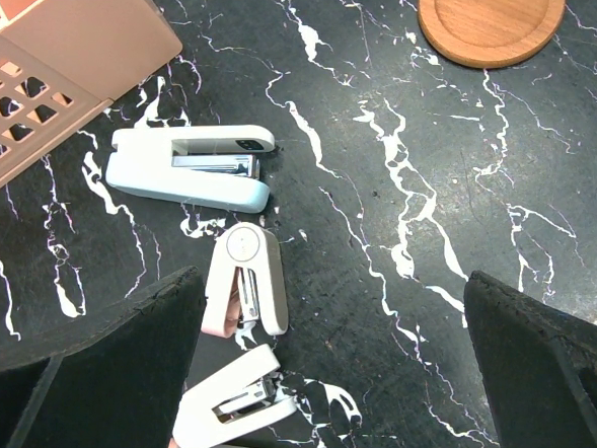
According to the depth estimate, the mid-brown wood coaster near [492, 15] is twenty-six centimetres from the camera.
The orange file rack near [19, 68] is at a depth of twenty-seven centimetres.
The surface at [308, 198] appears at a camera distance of twenty-eight centimetres.
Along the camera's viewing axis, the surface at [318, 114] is twenty-nine centimetres out.
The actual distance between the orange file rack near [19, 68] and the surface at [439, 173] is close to twenty-six centimetres.
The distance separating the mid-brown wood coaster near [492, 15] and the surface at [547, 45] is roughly four centimetres.
